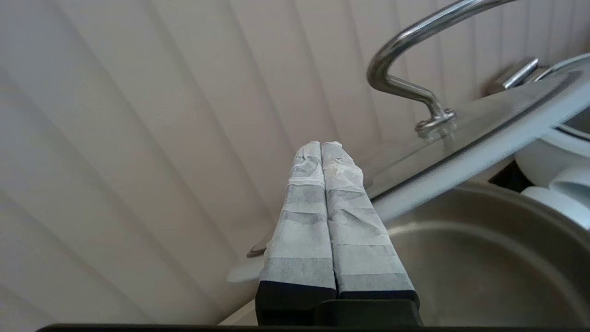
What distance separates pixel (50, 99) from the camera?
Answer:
Around 27.1 cm.
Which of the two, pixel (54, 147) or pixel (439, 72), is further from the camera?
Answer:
Pixel (439, 72).
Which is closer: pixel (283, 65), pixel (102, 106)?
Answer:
Pixel (102, 106).
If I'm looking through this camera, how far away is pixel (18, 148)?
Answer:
Around 27.5 cm.
